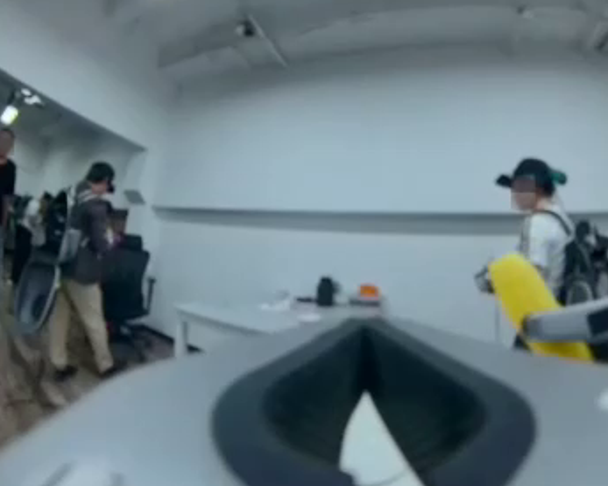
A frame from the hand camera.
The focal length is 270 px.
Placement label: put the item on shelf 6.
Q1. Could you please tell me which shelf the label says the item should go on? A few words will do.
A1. Shelf 6

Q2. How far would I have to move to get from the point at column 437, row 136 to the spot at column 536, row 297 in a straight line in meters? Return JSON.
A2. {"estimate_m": 1.98}

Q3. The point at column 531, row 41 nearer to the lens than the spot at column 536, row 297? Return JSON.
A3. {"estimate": false}

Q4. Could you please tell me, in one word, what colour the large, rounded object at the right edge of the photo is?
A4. Yellow

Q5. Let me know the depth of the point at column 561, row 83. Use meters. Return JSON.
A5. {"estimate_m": 1.30}

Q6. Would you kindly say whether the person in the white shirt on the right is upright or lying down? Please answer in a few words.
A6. Upright

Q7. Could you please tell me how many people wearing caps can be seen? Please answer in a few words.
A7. Two people

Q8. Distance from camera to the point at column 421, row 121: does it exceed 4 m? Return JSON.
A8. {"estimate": false}

